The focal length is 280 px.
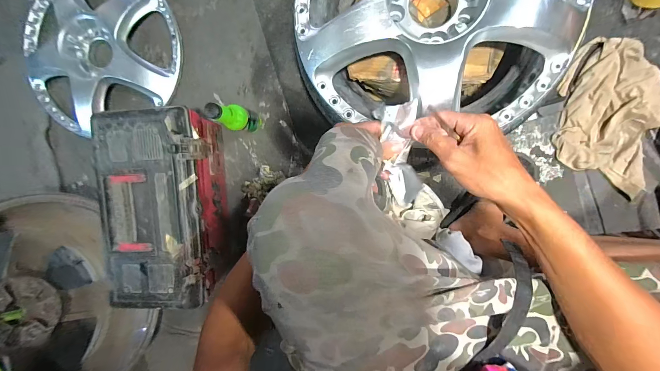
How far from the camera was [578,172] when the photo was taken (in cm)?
63.9

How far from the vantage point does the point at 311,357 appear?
9.32 inches

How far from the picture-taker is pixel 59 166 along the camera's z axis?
2.734ft

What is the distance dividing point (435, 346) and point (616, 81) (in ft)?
2.27

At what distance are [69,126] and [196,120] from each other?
0.46 m

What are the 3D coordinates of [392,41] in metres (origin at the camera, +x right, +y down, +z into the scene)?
(0.094, -0.215, 0.426)

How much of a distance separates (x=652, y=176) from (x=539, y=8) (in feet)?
1.59

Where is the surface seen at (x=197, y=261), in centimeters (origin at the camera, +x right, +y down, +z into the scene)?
(-27.7, 15.8, 59.4)

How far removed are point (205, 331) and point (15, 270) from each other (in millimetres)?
704

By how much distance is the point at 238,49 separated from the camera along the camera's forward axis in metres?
0.73

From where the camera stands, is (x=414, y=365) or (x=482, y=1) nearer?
(x=414, y=365)

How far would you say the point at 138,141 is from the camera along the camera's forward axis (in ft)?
1.82

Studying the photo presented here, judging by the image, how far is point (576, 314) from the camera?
0.946ft

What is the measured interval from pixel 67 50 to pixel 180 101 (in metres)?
0.31

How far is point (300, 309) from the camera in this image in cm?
19.2

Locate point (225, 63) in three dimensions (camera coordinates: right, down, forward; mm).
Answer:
(-272, -316, 740)

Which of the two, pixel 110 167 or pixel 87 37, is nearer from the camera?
pixel 110 167

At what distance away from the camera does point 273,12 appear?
697 mm

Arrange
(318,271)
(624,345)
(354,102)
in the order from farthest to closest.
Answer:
(354,102), (624,345), (318,271)

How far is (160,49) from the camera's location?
0.75 m

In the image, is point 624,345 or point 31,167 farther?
point 31,167

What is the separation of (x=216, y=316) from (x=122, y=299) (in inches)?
15.47

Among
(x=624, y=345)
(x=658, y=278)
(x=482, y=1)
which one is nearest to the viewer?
(x=624, y=345)
